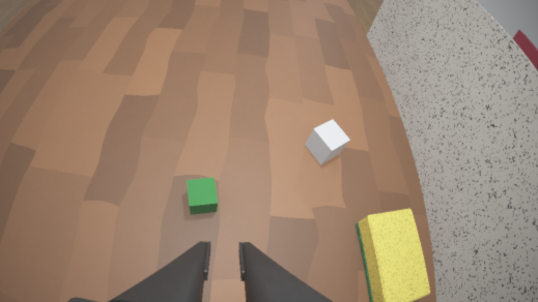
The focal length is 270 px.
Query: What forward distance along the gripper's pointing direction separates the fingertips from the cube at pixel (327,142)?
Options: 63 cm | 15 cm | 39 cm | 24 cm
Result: 15 cm
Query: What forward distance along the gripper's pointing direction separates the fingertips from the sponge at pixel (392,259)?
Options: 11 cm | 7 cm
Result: 7 cm
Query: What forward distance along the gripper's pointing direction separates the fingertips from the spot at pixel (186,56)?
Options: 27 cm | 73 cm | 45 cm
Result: 27 cm
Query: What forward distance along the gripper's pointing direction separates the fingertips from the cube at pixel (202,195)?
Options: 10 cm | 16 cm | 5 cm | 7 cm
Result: 10 cm
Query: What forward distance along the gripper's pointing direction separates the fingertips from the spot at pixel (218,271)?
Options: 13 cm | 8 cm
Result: 8 cm
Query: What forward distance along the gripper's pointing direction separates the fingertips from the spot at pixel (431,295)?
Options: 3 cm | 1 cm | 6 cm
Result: 6 cm
